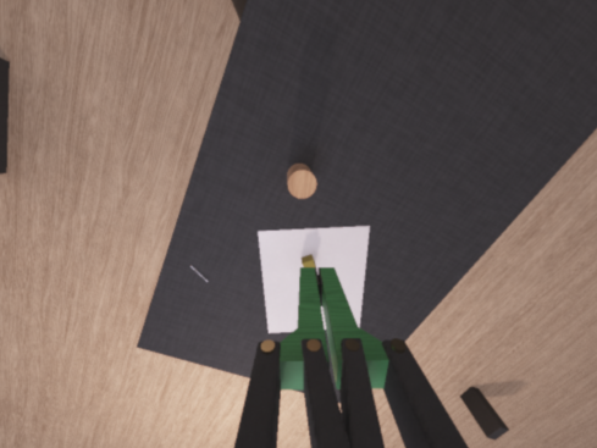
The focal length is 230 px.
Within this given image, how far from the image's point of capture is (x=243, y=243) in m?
0.481

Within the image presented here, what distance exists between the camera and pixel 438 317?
149.4cm

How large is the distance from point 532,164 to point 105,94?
1.393m

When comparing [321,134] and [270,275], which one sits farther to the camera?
[270,275]

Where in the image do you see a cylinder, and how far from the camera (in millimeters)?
[300,181], 360 millimeters

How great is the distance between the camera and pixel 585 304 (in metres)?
1.518

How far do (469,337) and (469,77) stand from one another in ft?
5.904

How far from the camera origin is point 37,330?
4.438 feet

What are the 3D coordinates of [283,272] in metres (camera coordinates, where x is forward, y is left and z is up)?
(0.514, 0.033, -0.111)

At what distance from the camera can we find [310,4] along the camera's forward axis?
337 millimetres

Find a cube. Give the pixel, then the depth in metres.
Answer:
(308, 261), 0.477 metres

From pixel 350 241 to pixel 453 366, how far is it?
1867mm

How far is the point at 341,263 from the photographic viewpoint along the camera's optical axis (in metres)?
0.513

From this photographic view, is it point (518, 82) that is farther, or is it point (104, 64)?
point (104, 64)

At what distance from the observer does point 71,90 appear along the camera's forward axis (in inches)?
35.45

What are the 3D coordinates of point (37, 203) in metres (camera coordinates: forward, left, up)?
(1.063, 1.258, 0.099)

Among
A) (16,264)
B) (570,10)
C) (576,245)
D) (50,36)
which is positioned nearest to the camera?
(570,10)

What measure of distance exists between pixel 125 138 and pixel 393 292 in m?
1.208

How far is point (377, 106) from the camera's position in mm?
395
